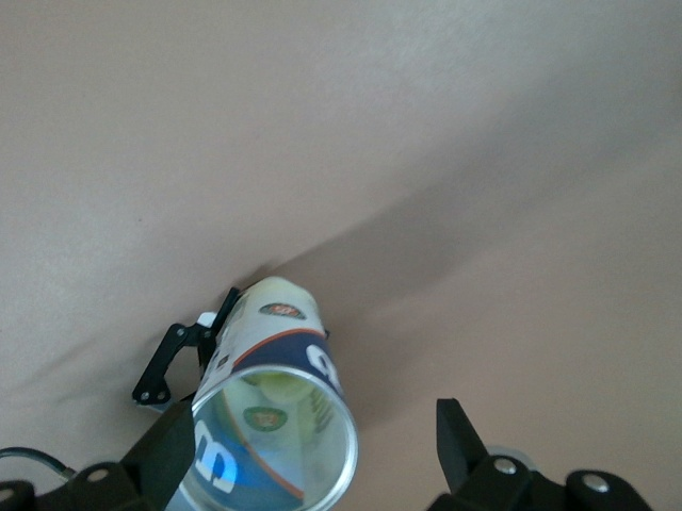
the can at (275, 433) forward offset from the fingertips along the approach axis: 68mm
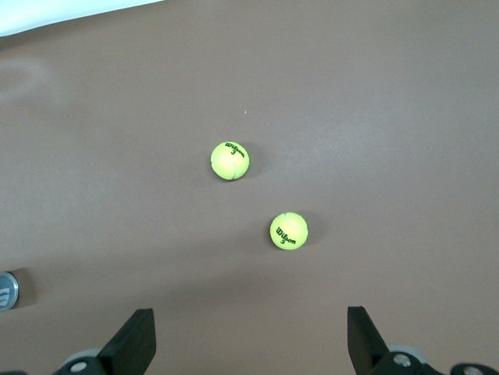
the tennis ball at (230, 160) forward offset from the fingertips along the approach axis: 416mm
